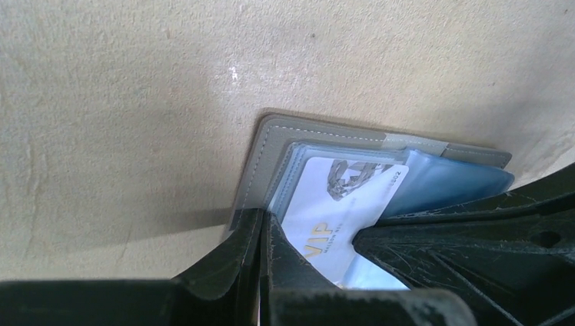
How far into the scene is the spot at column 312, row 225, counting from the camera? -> around 16.2 centimetres
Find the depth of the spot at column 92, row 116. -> around 10.1 centimetres
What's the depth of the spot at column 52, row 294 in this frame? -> around 3.2 centimetres
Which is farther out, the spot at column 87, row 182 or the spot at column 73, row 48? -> the spot at column 87, row 182
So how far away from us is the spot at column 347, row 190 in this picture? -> around 15.7 centimetres
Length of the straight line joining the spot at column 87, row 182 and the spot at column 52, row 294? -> around 9.4 centimetres
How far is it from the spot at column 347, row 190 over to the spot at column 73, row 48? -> around 11.9 centimetres
